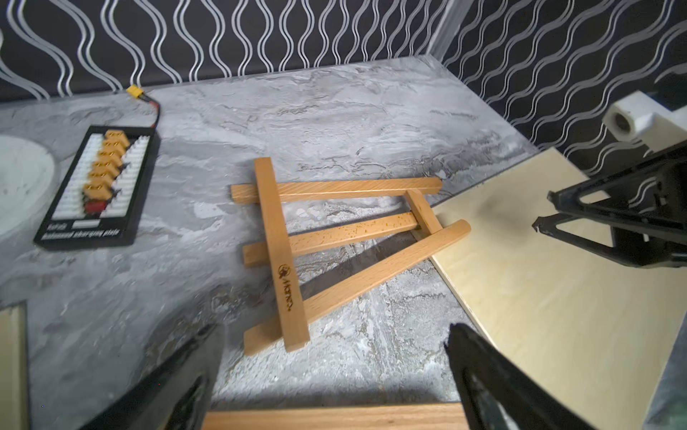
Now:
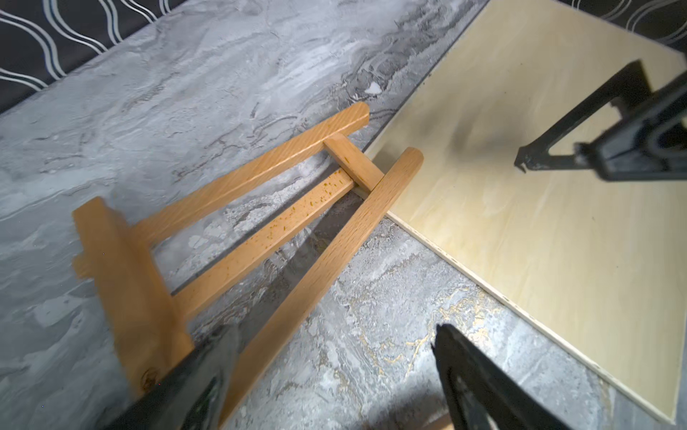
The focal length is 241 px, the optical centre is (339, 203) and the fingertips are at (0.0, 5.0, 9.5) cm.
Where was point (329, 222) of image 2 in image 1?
[389, 243]
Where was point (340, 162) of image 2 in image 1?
[413, 208]
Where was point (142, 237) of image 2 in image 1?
[278, 192]
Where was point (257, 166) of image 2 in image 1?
[361, 185]
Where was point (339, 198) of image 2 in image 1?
[402, 231]
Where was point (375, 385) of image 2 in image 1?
[394, 365]
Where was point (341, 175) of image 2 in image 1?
[411, 216]
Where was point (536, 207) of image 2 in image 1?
[539, 303]
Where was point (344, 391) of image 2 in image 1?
[371, 357]
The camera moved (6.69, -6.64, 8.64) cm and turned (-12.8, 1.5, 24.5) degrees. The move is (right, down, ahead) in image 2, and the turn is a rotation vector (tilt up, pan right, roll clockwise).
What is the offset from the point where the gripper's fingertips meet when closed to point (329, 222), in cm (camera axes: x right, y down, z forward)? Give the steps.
Same point in image 1: (389, 243)
Lens distortion: small
Without the rotation = (389, 243) rotated by (12.8, -1.5, -24.5) degrees = (383, 168)
Parallax in x = 383 - 329 = 54 px
Pixels from centre = 383 - 339 = 44 px
Depth = (focal length · move right - pixels from centre · move ahead) / parallax = (241 · 6.69 - 44 · 8.64) / 54 = (1612.29 - 380.16) / 54 = 1232.13 / 54 = 22.8 cm
Right of the camera ≈ -0.9 cm
Down from the camera ≈ 1.6 cm
Offset = (right, down, depth) - fingertips = (-0.9, 1.6, 22.8) - (0.0, 5.0, 9.5) = (-0.9, -3.4, 13.3) cm
Is that point where the fingertips would close? no
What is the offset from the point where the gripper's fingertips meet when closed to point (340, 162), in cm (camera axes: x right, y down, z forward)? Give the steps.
Same point in image 1: (413, 208)
Lens distortion: small
Without the rotation = (413, 208) rotated by (12.8, -1.5, -24.5) degrees = (392, 124)
Parallax in x = 392 - 340 = 52 px
Pixels from centre = 392 - 339 = 53 px
Depth = (focal length · move right - pixels from centre · move ahead) / parallax = (241 · 6.69 - 53 · 8.64) / 52 = (1612.29 - 457.92) / 52 = 1154.37 / 52 = 22.2 cm
Right of the camera ≈ 0.1 cm
Down from the camera ≈ -3.5 cm
Offset = (right, down, depth) - fingertips = (0.1, -3.5, 22.2) - (0.0, 5.0, 9.5) = (0.1, -8.5, 12.7) cm
Is that point where the fingertips would close? no
